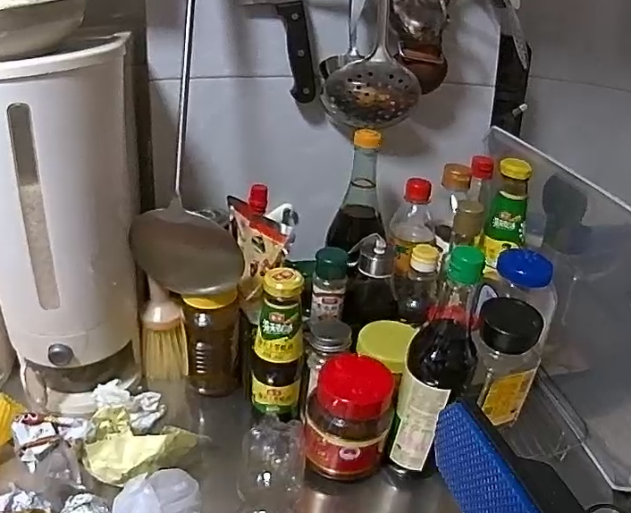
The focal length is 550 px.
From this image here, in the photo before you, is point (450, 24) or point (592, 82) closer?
point (450, 24)

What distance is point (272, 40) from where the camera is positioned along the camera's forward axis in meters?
0.597

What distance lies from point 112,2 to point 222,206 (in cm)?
29.5

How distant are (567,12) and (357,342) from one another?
657 mm

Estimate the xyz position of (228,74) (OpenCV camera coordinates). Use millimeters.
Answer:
(-96, -210, 605)

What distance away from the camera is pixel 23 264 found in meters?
0.464

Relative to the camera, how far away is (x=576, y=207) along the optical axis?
0.546 meters

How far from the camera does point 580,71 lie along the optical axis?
85.1 centimetres

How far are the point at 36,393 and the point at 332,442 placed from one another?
0.346 meters

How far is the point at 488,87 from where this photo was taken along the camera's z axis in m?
0.694

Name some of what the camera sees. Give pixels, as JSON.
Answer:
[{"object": "clear splash guard", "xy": [613, 294]}, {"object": "clear bottle", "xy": [269, 486]}]

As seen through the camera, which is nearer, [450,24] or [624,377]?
[624,377]

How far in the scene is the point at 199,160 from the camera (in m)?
0.646

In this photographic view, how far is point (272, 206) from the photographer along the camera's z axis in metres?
0.697

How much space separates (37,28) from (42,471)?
1.307ft

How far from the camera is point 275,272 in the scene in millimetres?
520

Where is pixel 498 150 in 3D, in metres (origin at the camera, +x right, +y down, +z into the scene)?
(0.236, -0.131, 0.665)
